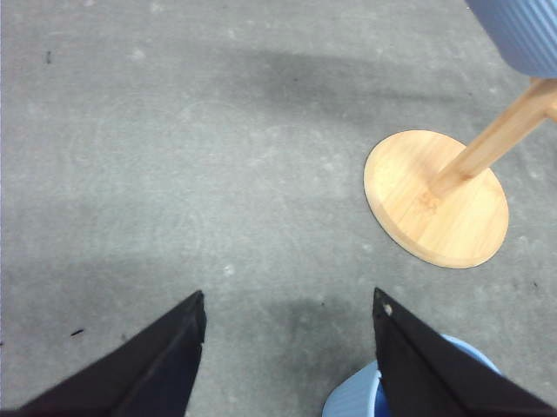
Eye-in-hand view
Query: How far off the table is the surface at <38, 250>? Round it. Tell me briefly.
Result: The surface at <38, 250> is 0.00 m above the table.
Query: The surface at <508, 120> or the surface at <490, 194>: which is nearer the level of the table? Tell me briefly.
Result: Of the surface at <508, 120> and the surface at <490, 194>, the surface at <490, 194> is lower.
